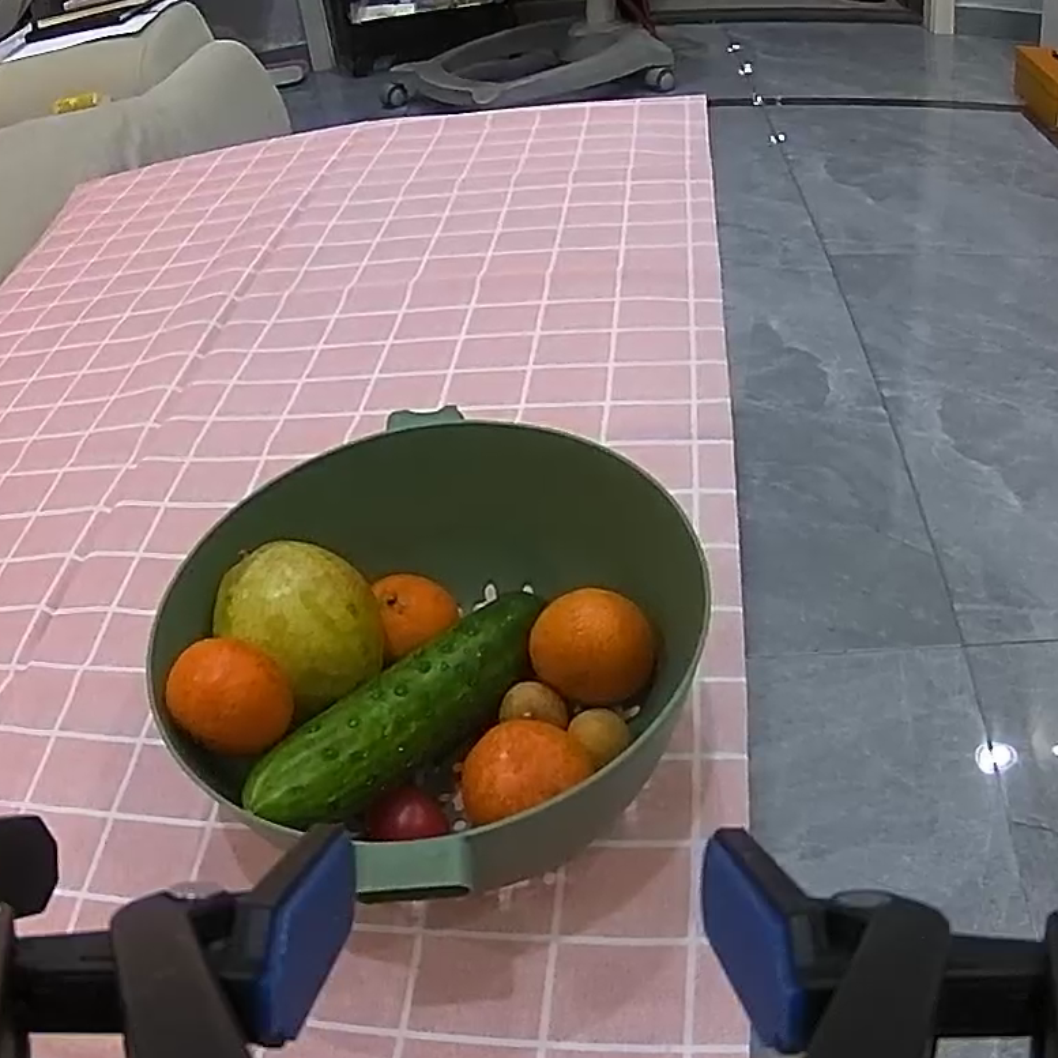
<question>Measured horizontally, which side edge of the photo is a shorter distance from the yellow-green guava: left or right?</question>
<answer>Left.</answer>
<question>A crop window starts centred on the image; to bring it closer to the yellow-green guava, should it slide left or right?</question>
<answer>Left.</answer>
